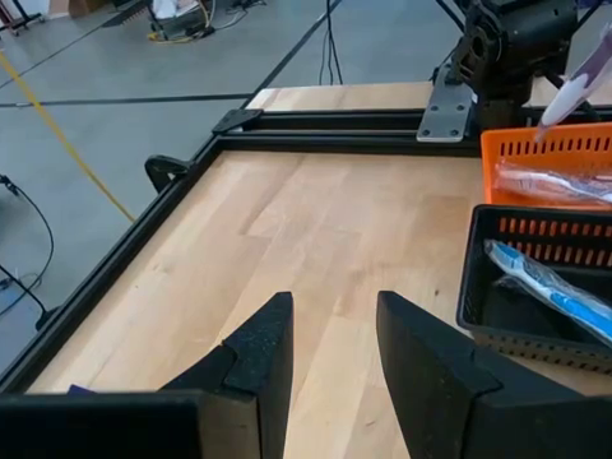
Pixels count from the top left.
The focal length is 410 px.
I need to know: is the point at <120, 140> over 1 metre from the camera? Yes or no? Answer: yes
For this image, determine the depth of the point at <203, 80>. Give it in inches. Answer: 121.9 inches
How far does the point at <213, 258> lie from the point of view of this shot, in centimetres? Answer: 43.8 centimetres
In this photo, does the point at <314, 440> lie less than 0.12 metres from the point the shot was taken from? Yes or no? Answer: no
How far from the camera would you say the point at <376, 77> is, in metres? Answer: 2.432 metres
